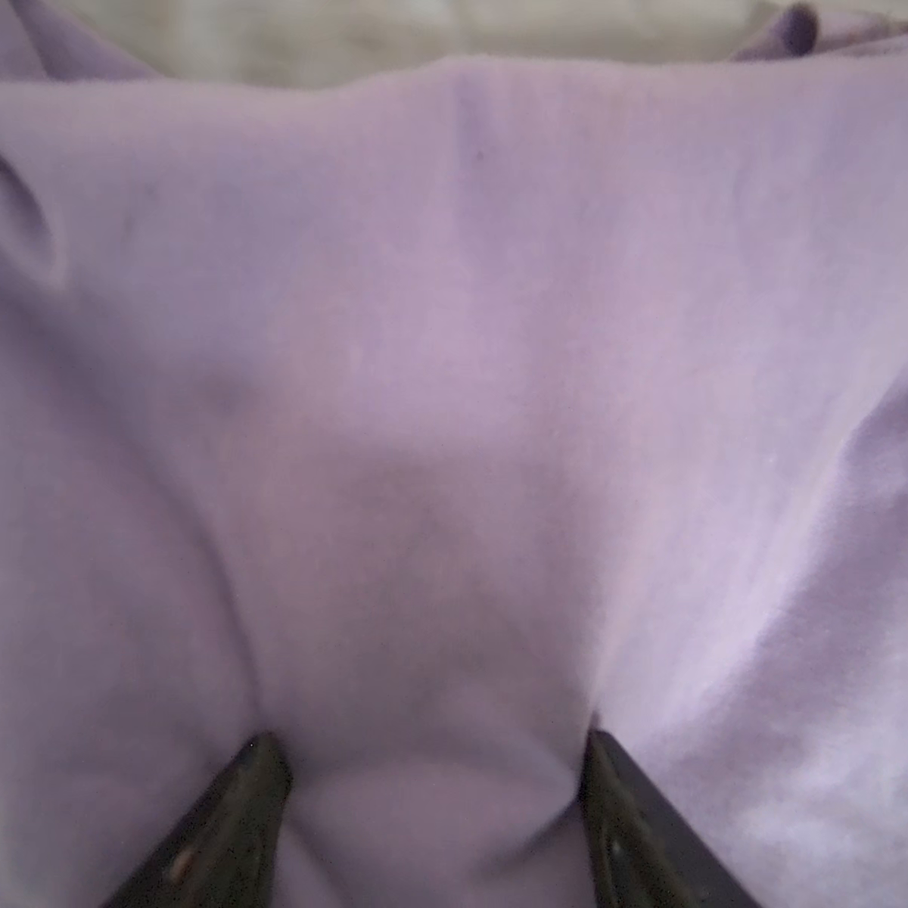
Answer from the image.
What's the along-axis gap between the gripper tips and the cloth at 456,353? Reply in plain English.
Projected onto the approach axis, the distance from the fingertips to the cloth at 456,353 comes to 0.026 metres.
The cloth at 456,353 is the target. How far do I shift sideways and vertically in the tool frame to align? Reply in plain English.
To line the gripper up with the cloth at 456,353 in its own frame, it should move 0.006 metres to the right and 0.066 metres up.
